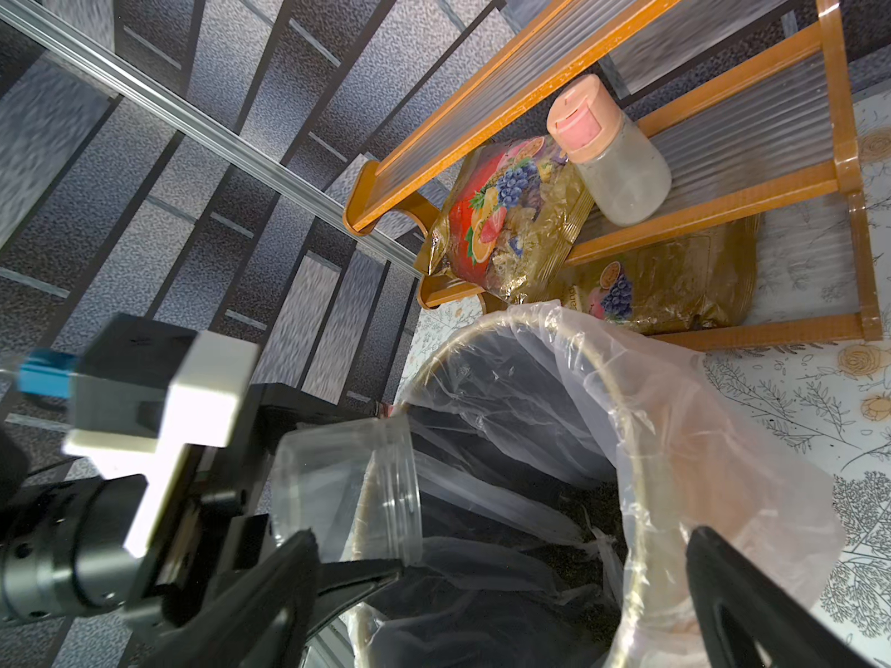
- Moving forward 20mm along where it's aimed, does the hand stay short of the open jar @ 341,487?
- yes
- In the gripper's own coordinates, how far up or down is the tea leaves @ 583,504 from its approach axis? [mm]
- Go 250mm down.
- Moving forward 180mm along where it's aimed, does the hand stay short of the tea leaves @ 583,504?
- yes
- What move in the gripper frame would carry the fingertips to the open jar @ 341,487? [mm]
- You'd move 70mm to the left, 41mm down and 56mm forward.
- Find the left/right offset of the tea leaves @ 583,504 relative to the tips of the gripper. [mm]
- Approximately 91mm to the right.
